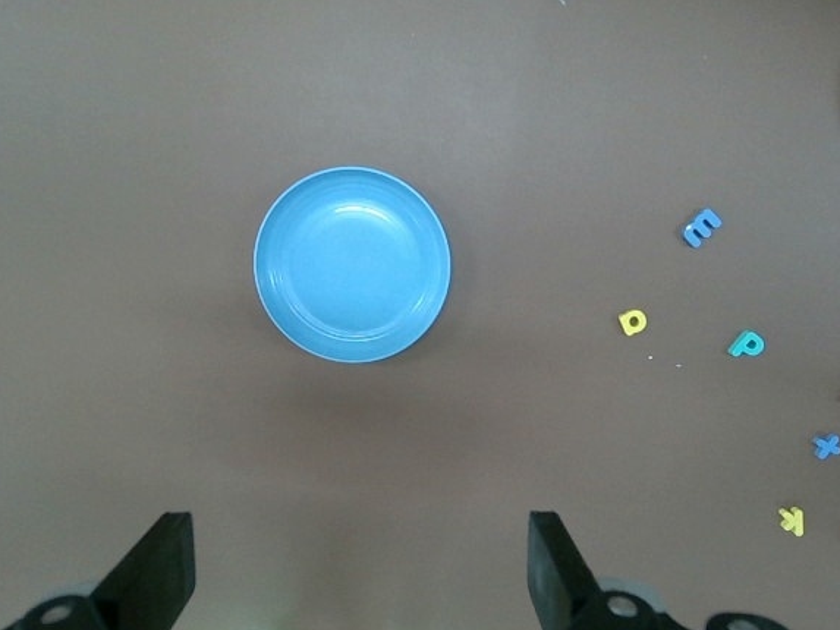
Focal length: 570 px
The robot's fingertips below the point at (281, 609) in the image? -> no
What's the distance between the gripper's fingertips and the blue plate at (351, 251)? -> 43.7 cm
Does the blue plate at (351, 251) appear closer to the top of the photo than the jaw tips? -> yes
